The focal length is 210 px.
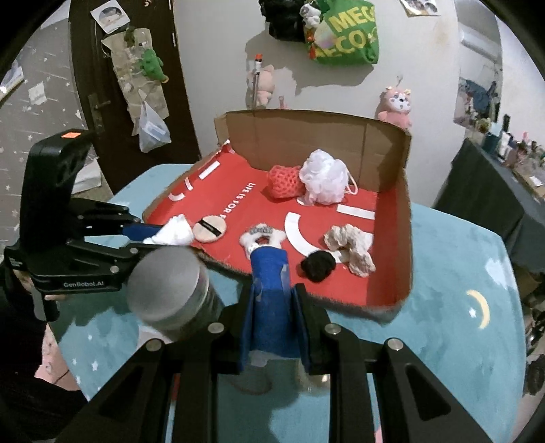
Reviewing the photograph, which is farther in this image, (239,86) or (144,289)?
(239,86)

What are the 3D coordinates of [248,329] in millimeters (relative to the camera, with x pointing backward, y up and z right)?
(-82, -39, -10)

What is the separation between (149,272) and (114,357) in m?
0.193

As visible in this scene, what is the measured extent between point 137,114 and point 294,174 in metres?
1.191

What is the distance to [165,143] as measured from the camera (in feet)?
3.484

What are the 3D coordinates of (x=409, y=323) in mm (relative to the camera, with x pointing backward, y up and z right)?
(-190, -101, 158)

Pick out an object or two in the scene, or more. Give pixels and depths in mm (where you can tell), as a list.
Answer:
- green tote bag [347,37]
- blue roll [269,273]: 116 mm

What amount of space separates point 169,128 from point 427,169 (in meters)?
1.682

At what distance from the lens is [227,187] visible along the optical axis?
15.37 inches

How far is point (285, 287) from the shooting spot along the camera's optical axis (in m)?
0.112

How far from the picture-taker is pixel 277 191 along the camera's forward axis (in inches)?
12.69

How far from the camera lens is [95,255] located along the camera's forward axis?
0.363ft

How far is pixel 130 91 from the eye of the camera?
77.2 centimetres

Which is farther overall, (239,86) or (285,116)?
(239,86)

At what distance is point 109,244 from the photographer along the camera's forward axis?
32.6cm

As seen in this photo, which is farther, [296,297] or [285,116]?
[285,116]

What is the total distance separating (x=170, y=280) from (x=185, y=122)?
1.605 meters

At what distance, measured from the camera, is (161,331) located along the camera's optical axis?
0.108 metres
